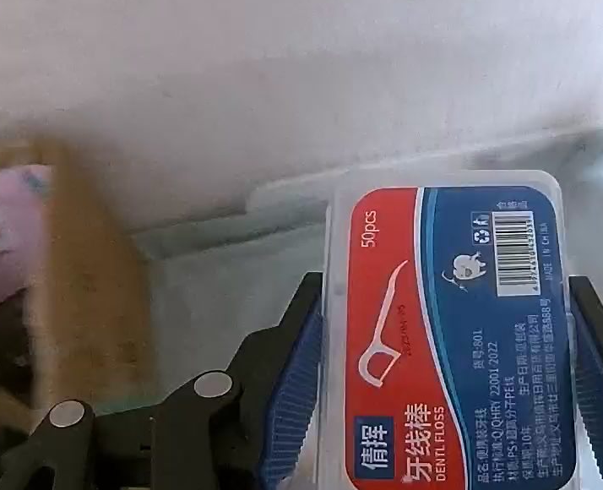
Question: Between the point at (332, 363) and the point at (538, 276), what's the distance (centimeters)? Use a full sentence.
Answer: The vector from the point at (332, 363) to the point at (538, 276) has a length of 4.9 centimeters.

Question: Which object lies further away from the lens, the point at (529, 266) or the point at (121, 122)? Use a full sentence.
Answer: Given the point at (529, 266) and the point at (121, 122), the farther one from the lens is the point at (121, 122).

Question: Next, the distance between the point at (121, 122) and the point at (554, 371). I need it in centimeters. Use a full sentence.
Answer: Going straight from the point at (121, 122) to the point at (554, 371) covers 22.4 centimeters.

Question: If you stretched a string from the point at (451, 45) straight to the point at (261, 468), how long would it be (centimeters)? Use a full sentence.
Answer: The actual distance between the point at (451, 45) and the point at (261, 468) is close to 23.6 centimeters.

